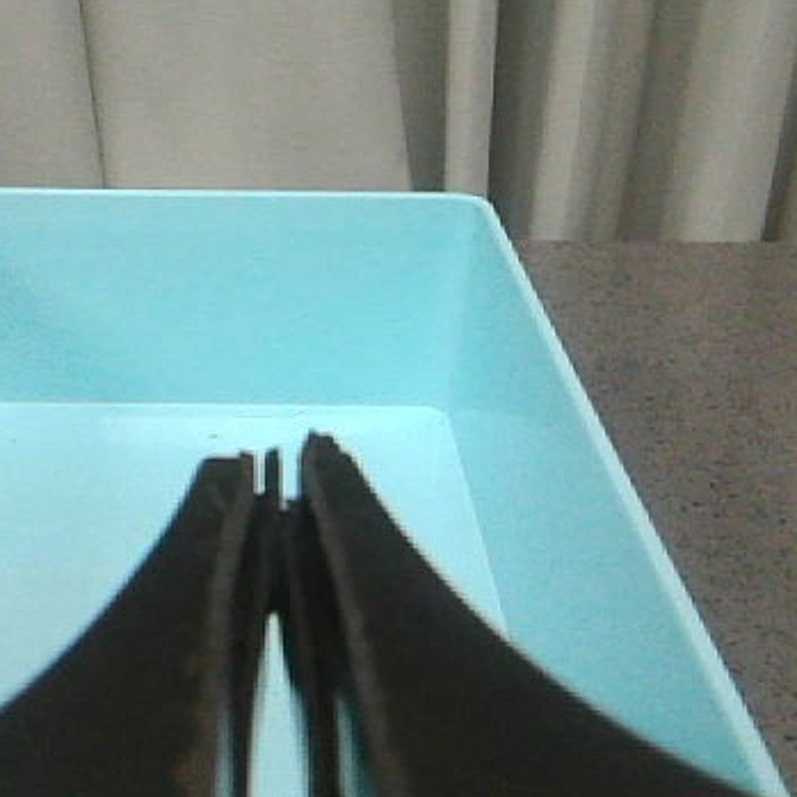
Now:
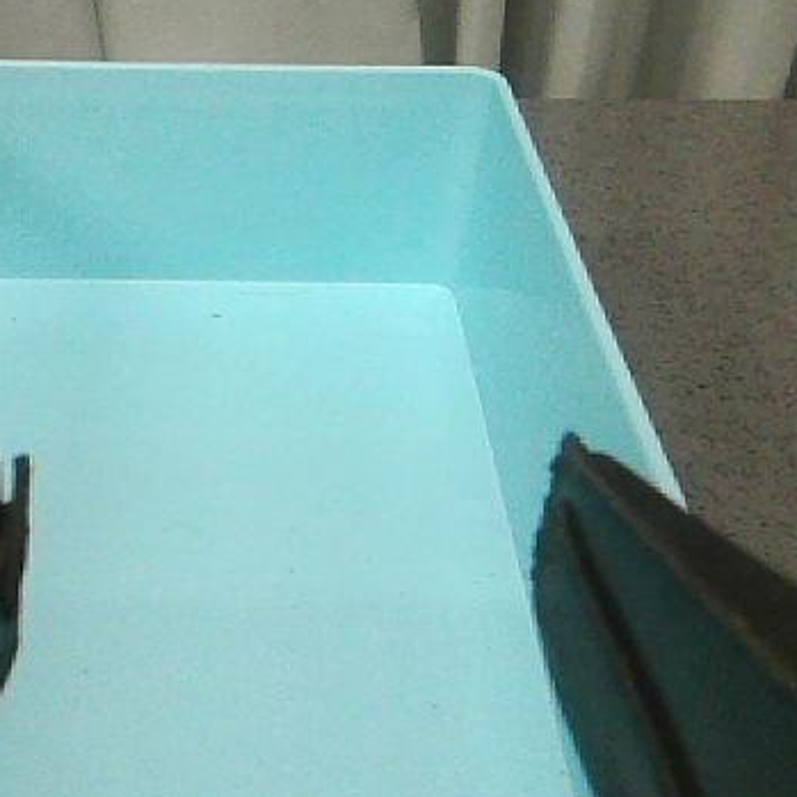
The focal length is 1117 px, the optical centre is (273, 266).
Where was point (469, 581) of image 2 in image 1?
hidden
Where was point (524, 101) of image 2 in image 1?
[511, 237]
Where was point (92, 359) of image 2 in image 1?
[92, 477]
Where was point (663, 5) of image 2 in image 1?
[640, 154]
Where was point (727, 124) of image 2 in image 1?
[708, 264]
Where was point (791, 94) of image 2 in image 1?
[769, 235]
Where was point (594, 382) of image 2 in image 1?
[585, 467]
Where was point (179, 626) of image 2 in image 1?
hidden
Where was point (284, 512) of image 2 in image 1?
hidden
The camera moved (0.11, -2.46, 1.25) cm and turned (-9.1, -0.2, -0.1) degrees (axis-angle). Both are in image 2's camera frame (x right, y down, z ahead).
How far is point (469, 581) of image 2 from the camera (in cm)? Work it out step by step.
Match in image 1: hidden, so can't triangulate
Depth by eye ≈ 34.8 cm
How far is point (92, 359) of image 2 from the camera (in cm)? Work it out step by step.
Match in image 1: (92, 477)
Lens distortion: small
With the camera's turn undone = (92, 477) rotated by (9.1, 0.2, 0.1) degrees = (99, 297)
Parallax in y = 297 - 359 = -62 px
Pixels from centre = 297 - 266 = 31 px
Depth = (focal length · move down - pixels from centre · move ahead) / parallax = (1117 · (-2.46) - 31 · 1.25) / (-62) = (-2747.82 - 38.75) / (-62) = -2786.57 / (-62) = 44.9 cm
